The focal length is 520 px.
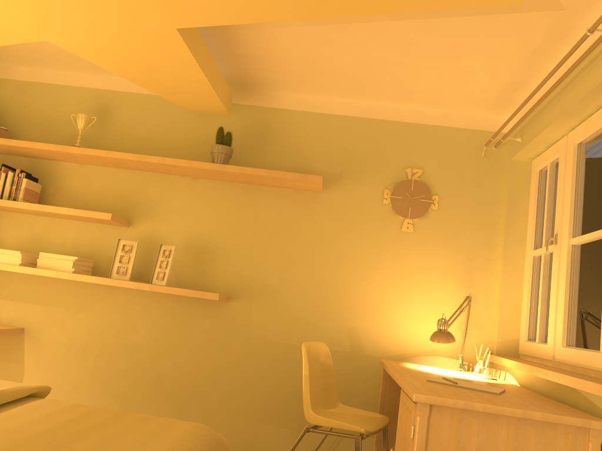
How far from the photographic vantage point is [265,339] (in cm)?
337

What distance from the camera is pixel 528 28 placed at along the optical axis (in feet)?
8.08

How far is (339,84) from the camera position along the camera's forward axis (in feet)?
11.0

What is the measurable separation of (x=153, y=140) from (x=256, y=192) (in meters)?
0.83

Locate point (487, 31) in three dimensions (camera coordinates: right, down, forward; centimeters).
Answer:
(91, -94, 253)

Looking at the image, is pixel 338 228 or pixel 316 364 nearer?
pixel 316 364

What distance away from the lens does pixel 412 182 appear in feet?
11.4

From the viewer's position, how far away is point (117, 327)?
11.3 ft

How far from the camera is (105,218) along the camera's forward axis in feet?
10.7

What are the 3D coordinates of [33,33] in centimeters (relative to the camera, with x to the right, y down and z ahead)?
(-137, -99, 268)

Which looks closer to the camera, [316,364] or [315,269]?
[316,364]

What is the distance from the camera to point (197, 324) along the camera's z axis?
342cm

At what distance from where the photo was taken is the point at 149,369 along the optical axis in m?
3.39

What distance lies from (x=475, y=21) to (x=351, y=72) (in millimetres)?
868

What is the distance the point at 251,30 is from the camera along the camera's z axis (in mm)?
2839

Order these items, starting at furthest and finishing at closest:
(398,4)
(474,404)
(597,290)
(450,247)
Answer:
(450,247) → (597,290) → (398,4) → (474,404)

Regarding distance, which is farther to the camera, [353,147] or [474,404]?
[353,147]

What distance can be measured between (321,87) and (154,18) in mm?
1343

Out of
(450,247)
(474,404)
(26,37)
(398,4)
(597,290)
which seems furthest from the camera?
(450,247)

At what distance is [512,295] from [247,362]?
1.73 m

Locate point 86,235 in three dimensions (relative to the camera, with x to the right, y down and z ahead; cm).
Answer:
(-146, 7, 356)

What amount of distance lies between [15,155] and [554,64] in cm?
350

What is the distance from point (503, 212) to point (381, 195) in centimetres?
80
